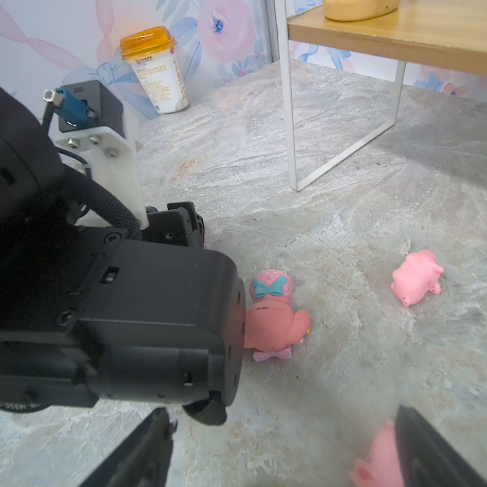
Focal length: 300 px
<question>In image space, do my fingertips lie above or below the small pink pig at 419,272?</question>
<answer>In the camera image, the fingertips are below the small pink pig at 419,272.</answer>
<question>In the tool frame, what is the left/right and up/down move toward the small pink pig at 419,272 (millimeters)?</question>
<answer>Move the gripper 103 mm to the right and 28 mm down.</answer>
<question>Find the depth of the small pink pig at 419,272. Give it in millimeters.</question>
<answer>Roughly 235 mm.</answer>
